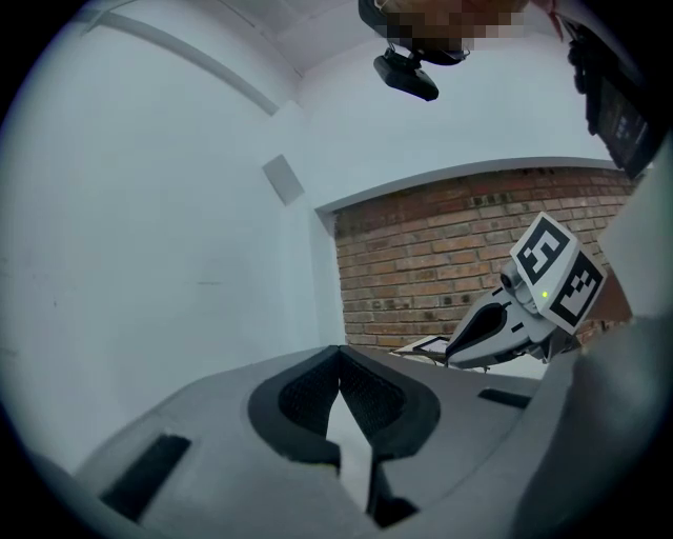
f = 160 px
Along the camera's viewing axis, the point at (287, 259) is 76 centimeters out.
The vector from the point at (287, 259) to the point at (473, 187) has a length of 95 centimeters.
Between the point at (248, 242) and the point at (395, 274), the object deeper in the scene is the point at (395, 274).
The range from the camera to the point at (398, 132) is 57 centimeters.
